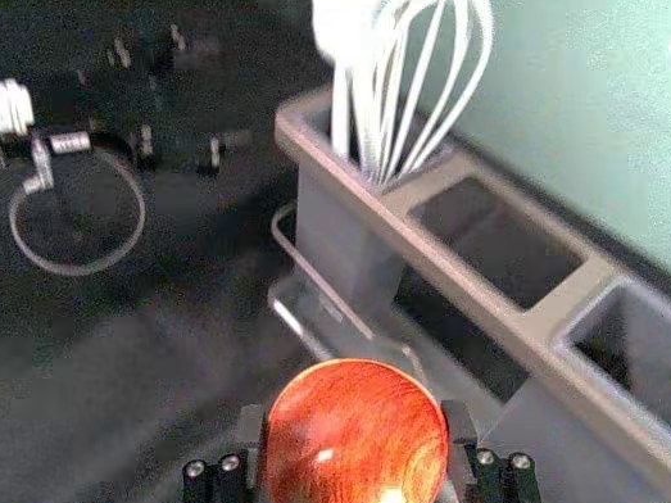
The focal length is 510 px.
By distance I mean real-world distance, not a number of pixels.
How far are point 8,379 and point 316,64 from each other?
438mm

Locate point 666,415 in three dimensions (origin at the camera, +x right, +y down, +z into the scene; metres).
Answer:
(0.134, 0.066, 0.209)

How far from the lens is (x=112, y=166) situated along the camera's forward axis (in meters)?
0.432

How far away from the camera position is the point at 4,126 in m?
0.276

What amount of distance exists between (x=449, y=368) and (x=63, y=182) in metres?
0.338

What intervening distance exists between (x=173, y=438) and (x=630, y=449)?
24.1 centimetres

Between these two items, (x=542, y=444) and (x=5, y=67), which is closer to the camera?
(x=542, y=444)

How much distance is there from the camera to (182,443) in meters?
0.301

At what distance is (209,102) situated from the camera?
510 mm

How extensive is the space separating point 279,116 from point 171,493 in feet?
0.710

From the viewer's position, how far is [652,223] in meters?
0.733

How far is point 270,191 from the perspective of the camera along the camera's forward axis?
43.7 cm

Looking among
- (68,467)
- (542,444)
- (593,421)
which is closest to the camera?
(593,421)

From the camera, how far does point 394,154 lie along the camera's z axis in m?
0.234

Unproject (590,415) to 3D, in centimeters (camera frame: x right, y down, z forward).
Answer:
(8.5, 5.4, 17.1)

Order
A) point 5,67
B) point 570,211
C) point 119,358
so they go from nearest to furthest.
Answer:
point 119,358 → point 570,211 → point 5,67

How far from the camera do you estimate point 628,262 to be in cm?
42.5

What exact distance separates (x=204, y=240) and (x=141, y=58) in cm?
14.0

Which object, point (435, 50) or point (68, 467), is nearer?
point (68, 467)

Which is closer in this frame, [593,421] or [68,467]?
[593,421]

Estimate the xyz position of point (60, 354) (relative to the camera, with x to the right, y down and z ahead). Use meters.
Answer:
(-0.179, 0.067, 0.324)

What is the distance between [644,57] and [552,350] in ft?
2.012

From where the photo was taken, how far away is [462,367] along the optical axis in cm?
35.7
